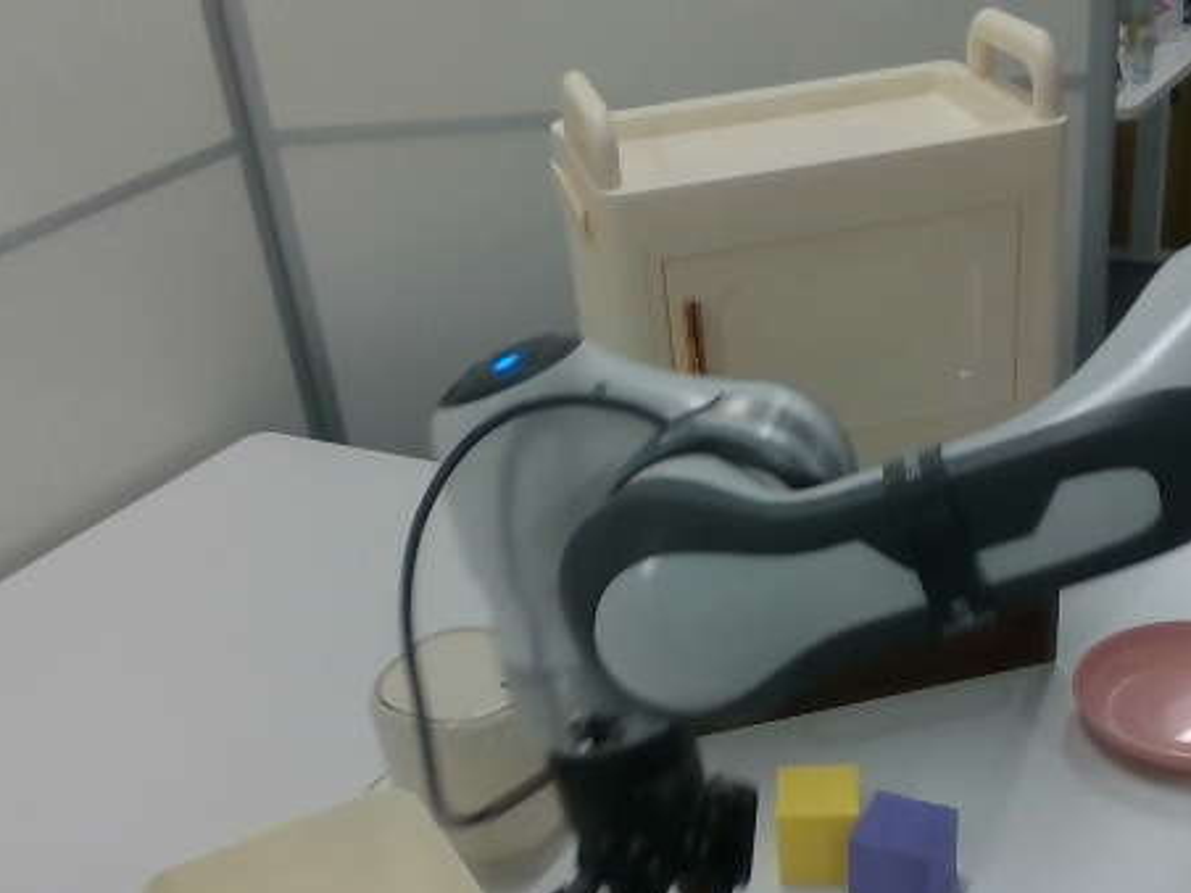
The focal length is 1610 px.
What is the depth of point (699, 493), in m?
0.60
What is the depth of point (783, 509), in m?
0.58
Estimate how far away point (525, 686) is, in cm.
73.3
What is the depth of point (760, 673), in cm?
60.1
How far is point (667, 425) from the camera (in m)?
0.68
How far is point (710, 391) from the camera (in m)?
0.68
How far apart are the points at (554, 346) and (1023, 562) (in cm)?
22.7
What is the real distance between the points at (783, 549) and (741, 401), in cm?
11.4
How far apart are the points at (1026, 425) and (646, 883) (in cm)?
33.2
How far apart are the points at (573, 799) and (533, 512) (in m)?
0.16
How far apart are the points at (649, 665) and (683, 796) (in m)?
0.19
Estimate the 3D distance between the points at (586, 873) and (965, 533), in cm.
30.8
